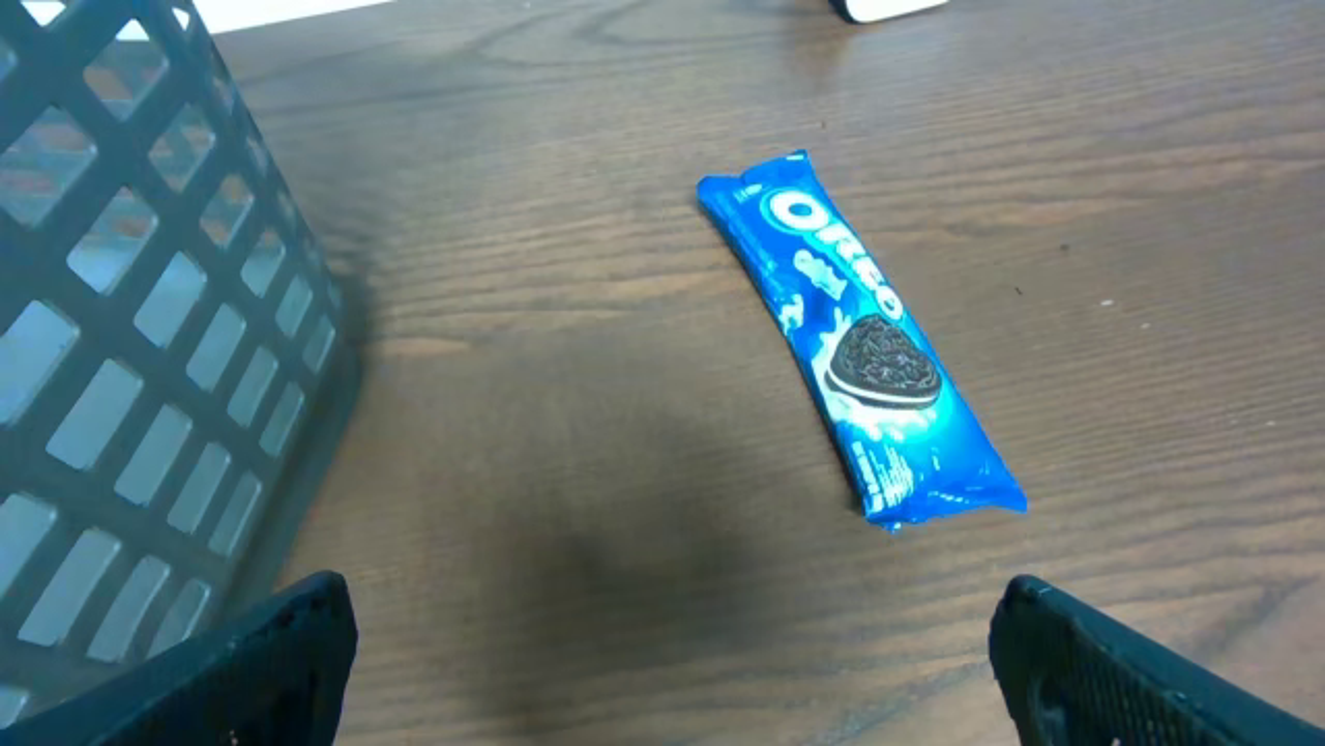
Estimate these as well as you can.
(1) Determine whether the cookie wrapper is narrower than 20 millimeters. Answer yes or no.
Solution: no
